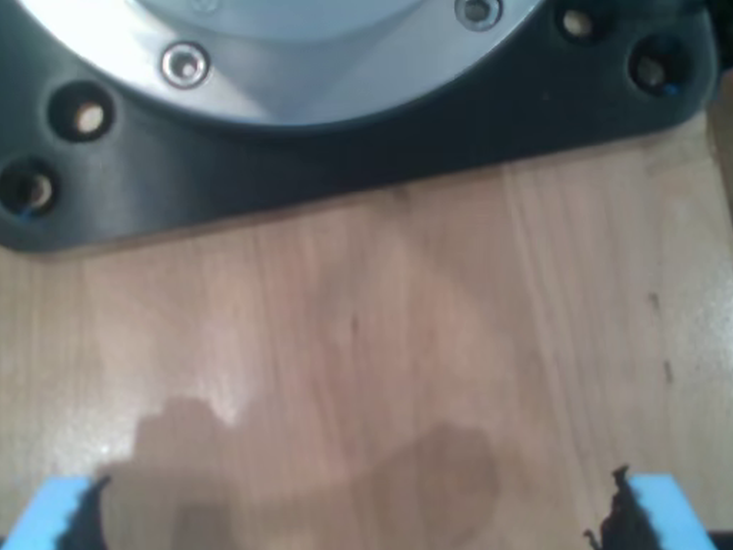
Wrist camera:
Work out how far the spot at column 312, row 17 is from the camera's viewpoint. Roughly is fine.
12 centimetres

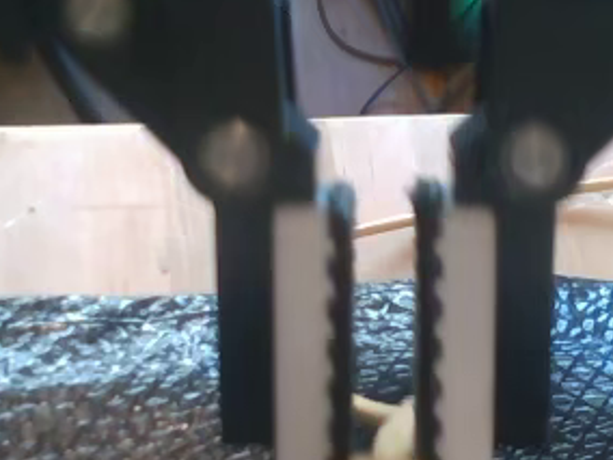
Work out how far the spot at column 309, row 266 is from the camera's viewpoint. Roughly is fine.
16 centimetres

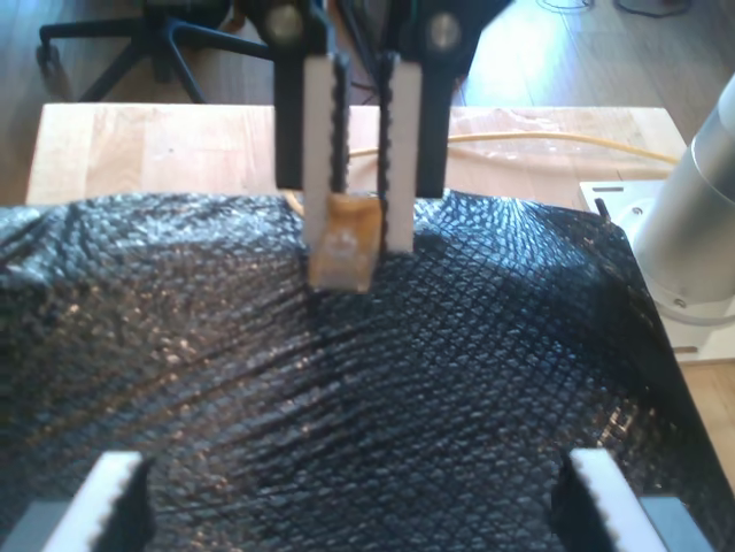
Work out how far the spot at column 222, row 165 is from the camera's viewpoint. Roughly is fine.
57 centimetres

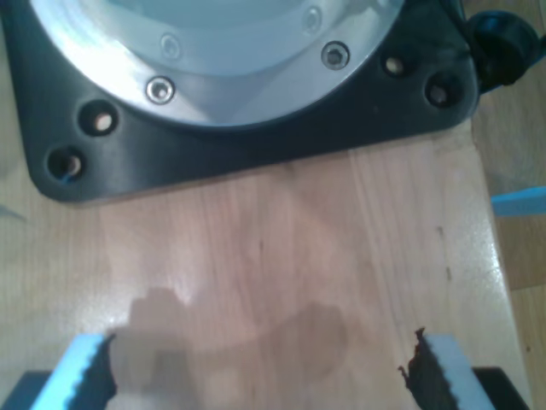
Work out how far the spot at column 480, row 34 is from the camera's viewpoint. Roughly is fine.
17 centimetres

